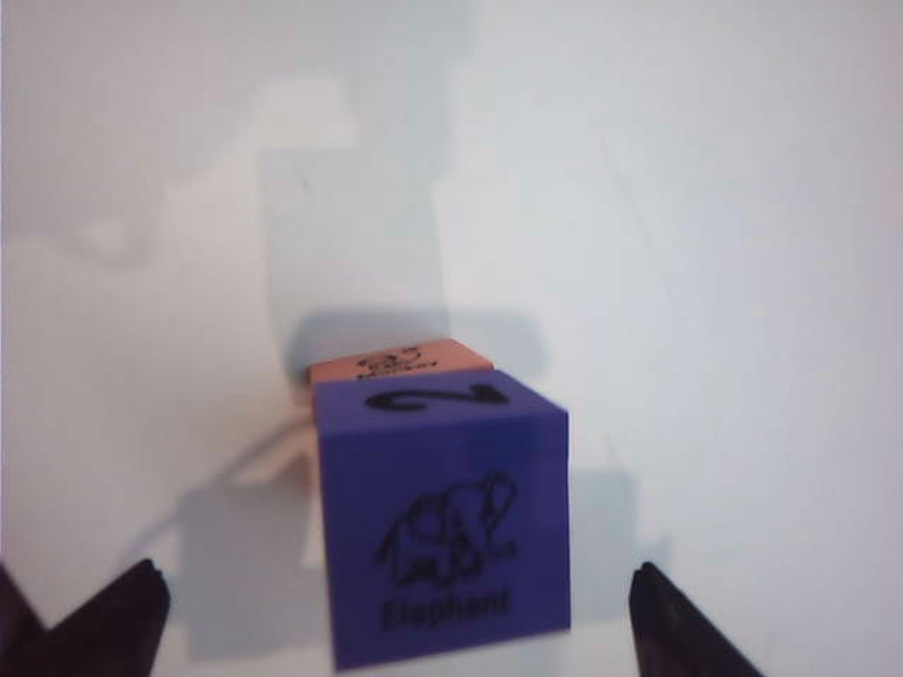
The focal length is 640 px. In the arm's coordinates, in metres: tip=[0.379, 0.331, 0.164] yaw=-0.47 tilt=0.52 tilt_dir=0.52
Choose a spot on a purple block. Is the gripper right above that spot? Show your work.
Purple block: pixel (445, 516)
Where the gripper would land: (372, 516)
Offset right in the image ≈ 0.014 m
Offset up in the image ≈ -0.001 m
Image right, in the arm's axes = (cos(yaw), sin(yaw)) = (cos(-0.47), sin(-0.47)) = (0.892, -0.453)
Image up, in the arm's axes = (-sin(yaw), cos(yaw)) = (0.453, 0.892)
Move = offset right × image right + offset up × image up = 0.014 × (0.892, -0.453) + (-0.001) × (0.453, 0.892) = (0.012, -0.007) m
Goal = tip + move = (0.379, 0.331) + (0.012, -0.007) = (0.391, 0.324) m
Length of the move = √(0.012² + (-0.007)²) = 0.014 m
Lined up (within 0.02 m)? 0.014 < 0.02, so yes
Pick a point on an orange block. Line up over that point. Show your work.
Orange block: pixel (400, 364)
Where the gripper would land: (372, 516)
Offset right in the image ≈ 0.019 m
Offset up in the image ≈ 0.018 m
Image right, in the arm's axes = (cos(yaw), sin(yaw)) = (cos(-0.47), sin(-0.47)) = (0.892, -0.453)
Image up, in the arm's axes = (-sin(yaw), cos(yaw)) = (0.453, 0.892)
Move = offset right × image right + offset up × image up = 0.019 × (0.892, -0.453) + 0.018 × (0.453, 0.892) = (0.025, 0.007) m
Goal = tip + move = (0.379, 0.331) + (0.025, 0.007) = (0.404, 0.338) m
Length of the move = √(0.025² + 0.007²) = 0.026 m
Lined up before moving (within 0.02 m)? 0.026 ≥ 0.02, so no
